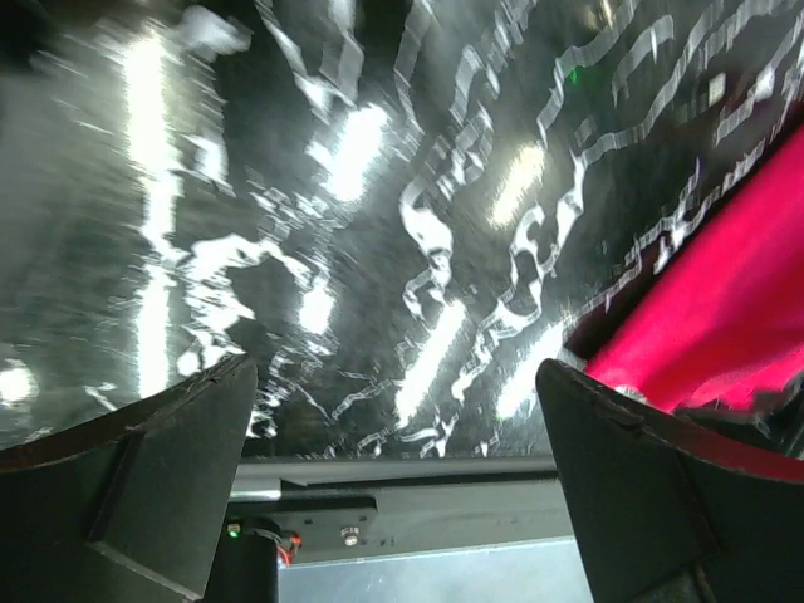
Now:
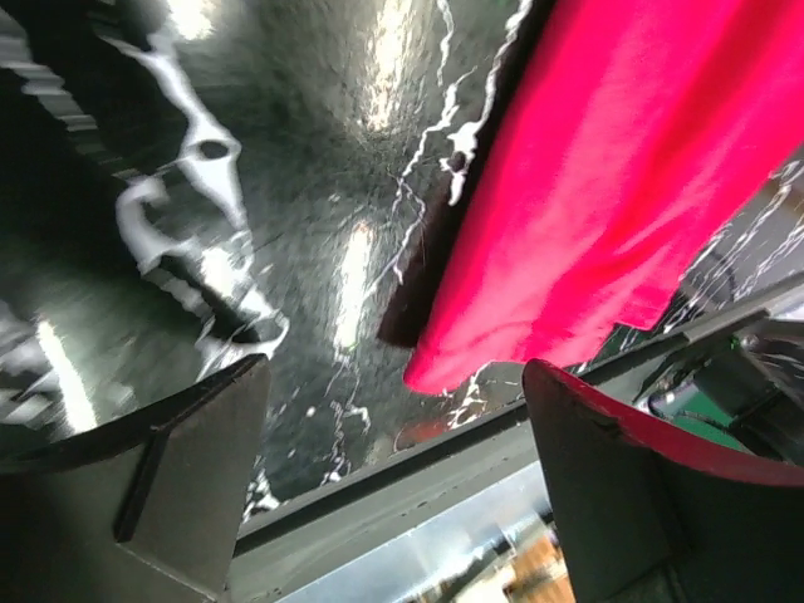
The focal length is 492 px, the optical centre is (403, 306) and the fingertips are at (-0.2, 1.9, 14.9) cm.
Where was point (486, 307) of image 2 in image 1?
[657, 338]
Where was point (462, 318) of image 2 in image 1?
[639, 342]
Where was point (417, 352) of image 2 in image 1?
[595, 360]
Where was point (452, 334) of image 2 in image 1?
[629, 351]
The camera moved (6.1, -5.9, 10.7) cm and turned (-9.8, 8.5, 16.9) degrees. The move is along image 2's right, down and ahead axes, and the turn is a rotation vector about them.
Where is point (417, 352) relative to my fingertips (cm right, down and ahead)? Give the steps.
Same point in image 1: (595, 360)
Lens distortion: small
Corrected for the turn = (595, 360) rotated by (9.8, -8.5, -16.9) degrees = (511, 231)
Parallax in y = 231 − 352 = -121 px
Pixels from centre = 231 − 306 = -75 px
Depth = (focal length × move down − pixels from centre × move ahead) ÷ parallax = (492 × (-5.9) − (-75) × 10.7) ÷ (-121) = (-2902.8 − (-802.5)) ÷ (-121) = -2100.3 ÷ (-121) = 17.4 cm
Right of the camera = (x − centre x) × depth ÷ focal length = (417 − 403) × 17.4 ÷ 492 = 0.5 cm
Down from the camera = (y − centre y) × depth ÷ focal length = (352 − 306) × 17.4 ÷ 492 = 1.6 cm
Offset = (right, down, depth) − fingertips = (0.5, 1.6, 17.4) − (-0.2, 1.9, 14.9) = (0.7, -0.3, 2.5) cm
Between the fingers? no
